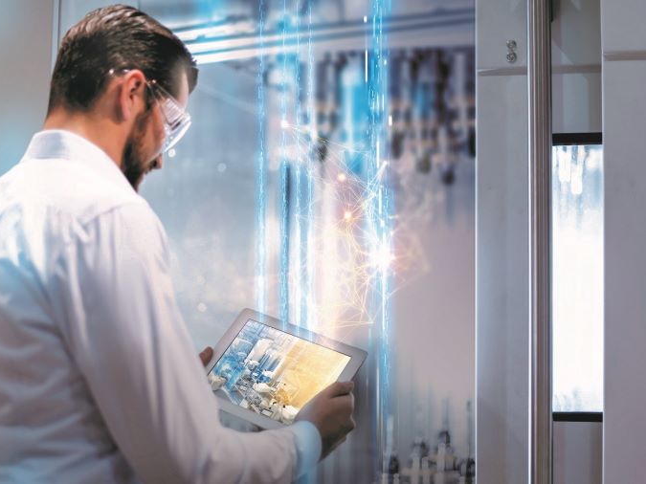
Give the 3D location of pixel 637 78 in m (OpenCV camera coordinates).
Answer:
(0.52, -0.27, 1.21)

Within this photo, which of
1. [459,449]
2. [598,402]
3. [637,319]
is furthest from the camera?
[459,449]

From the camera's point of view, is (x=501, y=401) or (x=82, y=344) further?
(x=501, y=401)

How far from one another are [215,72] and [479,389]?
1.11 meters

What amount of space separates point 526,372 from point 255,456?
2.45 ft

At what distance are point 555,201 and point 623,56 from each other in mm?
323

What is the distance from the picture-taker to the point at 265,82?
198 centimetres

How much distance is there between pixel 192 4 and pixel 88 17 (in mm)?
1082

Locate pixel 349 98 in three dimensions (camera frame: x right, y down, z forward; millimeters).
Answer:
(70, -375, 1924)

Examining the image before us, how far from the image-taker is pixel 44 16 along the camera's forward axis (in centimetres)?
198

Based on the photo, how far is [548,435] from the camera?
1.23m

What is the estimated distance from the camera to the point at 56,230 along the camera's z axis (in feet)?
2.63

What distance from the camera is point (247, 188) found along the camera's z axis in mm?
1962

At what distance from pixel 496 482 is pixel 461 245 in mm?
599

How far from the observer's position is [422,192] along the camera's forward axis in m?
1.86

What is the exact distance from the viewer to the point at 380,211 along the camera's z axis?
1885 mm

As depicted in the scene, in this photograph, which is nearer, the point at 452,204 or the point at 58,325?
the point at 58,325

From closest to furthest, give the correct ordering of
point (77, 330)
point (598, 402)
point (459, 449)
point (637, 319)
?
point (77, 330)
point (637, 319)
point (598, 402)
point (459, 449)

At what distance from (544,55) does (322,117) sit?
774mm

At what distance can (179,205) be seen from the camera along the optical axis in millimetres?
2009

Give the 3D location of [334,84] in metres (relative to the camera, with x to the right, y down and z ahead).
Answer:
(0.03, -0.41, 1.94)

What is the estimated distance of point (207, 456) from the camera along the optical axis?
84 cm

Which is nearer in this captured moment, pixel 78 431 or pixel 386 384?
pixel 78 431
